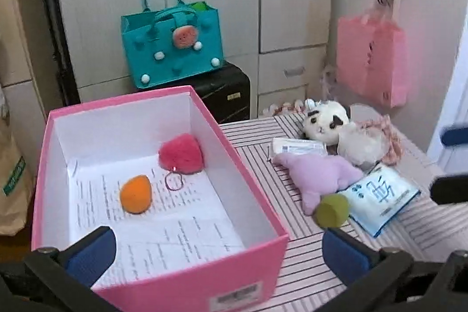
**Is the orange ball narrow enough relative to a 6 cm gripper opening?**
Yes

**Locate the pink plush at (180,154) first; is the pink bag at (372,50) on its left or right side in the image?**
right

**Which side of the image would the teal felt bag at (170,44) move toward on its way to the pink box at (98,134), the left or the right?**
left

